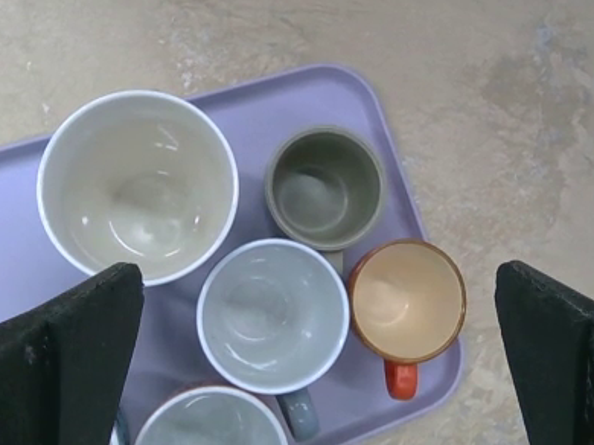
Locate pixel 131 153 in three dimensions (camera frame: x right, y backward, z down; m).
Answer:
(-0.079, -0.289, -0.033)

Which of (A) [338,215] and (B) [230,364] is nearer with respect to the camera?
(B) [230,364]

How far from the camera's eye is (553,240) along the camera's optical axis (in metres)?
0.394

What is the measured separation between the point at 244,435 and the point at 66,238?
0.137m

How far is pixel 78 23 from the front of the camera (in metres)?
0.362

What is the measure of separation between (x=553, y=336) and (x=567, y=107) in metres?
0.344

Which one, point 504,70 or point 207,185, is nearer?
point 207,185

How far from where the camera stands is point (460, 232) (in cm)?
38.5

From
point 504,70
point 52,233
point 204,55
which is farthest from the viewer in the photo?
point 504,70

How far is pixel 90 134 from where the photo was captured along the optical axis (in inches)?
10.22

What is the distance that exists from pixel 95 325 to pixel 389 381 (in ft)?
0.756

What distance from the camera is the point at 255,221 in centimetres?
36.1

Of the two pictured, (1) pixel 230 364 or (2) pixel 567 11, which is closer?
(1) pixel 230 364

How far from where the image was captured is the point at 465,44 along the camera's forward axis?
40.2 centimetres

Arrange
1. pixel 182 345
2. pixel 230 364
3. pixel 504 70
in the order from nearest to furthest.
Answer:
1. pixel 230 364
2. pixel 182 345
3. pixel 504 70

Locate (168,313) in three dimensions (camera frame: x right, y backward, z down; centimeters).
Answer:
(-7.3, -34.7, 5.2)

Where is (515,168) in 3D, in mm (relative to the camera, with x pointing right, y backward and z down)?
(147, -396, -36)

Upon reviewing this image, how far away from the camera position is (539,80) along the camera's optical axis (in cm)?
40.8

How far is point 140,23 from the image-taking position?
36.8 centimetres

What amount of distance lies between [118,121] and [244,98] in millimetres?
120

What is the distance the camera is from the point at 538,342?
120 mm

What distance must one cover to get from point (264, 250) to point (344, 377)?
11.9 centimetres

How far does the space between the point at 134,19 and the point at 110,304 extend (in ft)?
0.931
